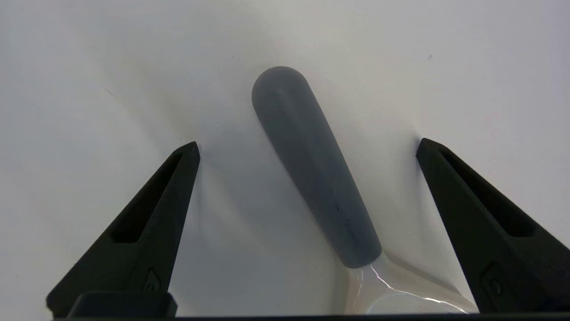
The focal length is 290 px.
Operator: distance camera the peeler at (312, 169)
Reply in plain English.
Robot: The depth of the peeler at (312, 169) is 113 mm.
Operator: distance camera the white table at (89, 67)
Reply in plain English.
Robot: The depth of the white table at (89, 67) is 129 mm.
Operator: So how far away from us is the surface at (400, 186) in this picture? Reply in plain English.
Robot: The distance between the lens and the surface at (400, 186) is 132 mm.
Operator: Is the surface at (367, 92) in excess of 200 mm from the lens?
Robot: No
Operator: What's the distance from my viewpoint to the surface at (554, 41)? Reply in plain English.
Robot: Along the camera's viewing axis, the surface at (554, 41) is 131 mm out.
